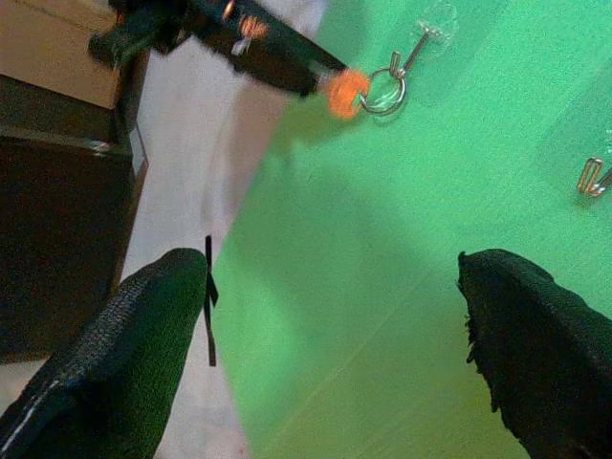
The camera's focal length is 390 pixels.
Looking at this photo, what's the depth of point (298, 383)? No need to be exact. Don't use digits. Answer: Twenty-four centimetres
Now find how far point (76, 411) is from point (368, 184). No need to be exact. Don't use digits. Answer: Seventeen centimetres
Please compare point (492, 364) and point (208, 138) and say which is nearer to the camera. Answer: Point (492, 364)
